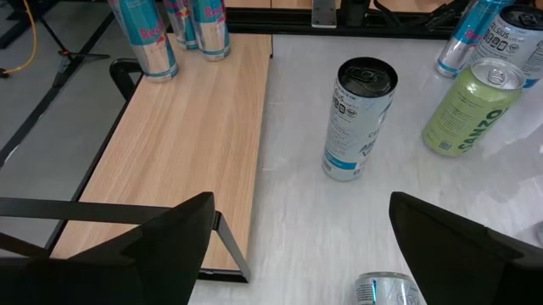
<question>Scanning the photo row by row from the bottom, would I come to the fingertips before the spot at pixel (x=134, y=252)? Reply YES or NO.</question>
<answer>NO</answer>
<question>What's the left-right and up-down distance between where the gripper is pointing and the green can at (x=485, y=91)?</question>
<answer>22.0 centimetres to the right; 1.9 centimetres up</answer>
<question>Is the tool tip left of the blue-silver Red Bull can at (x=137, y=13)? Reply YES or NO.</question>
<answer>NO</answer>
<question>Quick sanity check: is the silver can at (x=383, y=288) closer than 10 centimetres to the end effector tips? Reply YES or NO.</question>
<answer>NO</answer>
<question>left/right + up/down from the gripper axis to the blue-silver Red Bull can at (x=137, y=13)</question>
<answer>17.9 centimetres to the left; 10.6 centimetres up</answer>
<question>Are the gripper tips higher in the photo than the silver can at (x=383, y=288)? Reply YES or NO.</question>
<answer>YES</answer>
